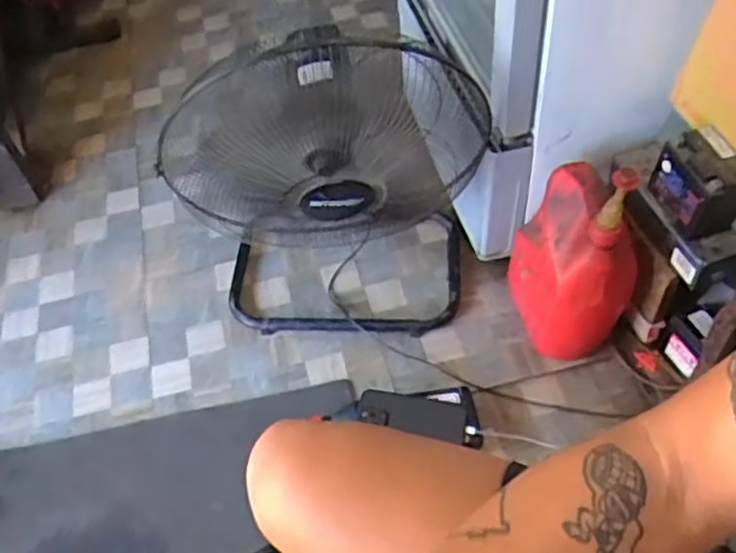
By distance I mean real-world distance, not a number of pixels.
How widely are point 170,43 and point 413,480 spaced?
1602 millimetres

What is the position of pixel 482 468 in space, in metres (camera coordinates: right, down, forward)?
(0.086, 0.144, 0.539)

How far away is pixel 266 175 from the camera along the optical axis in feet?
3.61

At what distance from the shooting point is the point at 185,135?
1.44 m

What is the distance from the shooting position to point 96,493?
44.24 inches

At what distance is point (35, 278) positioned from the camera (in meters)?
1.41

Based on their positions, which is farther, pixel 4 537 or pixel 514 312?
pixel 514 312

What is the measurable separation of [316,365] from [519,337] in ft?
1.17

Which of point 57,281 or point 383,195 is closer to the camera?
point 383,195

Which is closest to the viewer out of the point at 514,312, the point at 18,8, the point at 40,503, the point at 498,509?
the point at 498,509

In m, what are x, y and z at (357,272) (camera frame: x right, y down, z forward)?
(-0.019, -0.008, 1.371)

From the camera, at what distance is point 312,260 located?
1427 mm

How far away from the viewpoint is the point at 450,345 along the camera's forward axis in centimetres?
125.3

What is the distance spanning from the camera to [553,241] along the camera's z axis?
1058 mm

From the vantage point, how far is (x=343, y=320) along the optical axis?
4.224ft

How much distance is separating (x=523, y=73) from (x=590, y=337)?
436mm

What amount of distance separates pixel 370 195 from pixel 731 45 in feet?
1.68

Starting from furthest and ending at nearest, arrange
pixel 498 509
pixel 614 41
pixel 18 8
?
pixel 18 8 > pixel 614 41 > pixel 498 509

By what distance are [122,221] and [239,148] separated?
0.50m

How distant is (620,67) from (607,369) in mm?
488

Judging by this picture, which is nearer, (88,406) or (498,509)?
(498,509)

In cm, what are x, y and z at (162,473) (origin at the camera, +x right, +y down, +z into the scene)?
(-32.7, 31.3, 114.4)

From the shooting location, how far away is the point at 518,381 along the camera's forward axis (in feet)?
3.99
